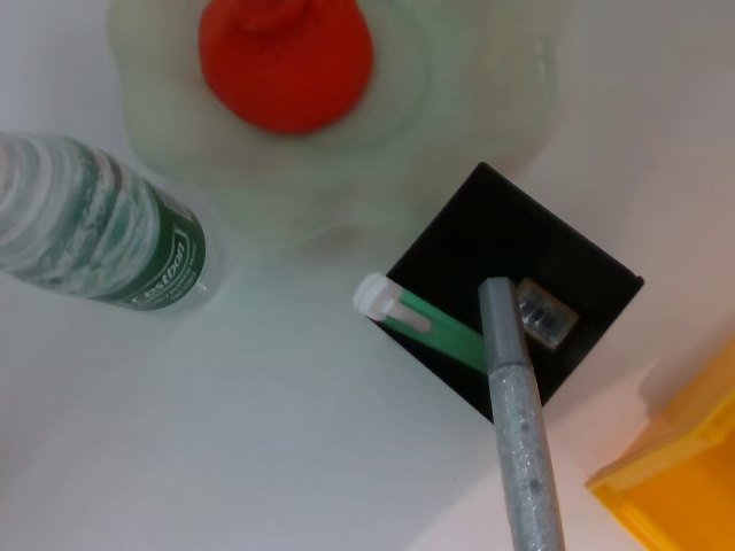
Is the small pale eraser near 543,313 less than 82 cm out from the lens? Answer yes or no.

yes

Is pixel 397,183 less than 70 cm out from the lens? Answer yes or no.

yes

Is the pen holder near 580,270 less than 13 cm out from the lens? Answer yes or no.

no

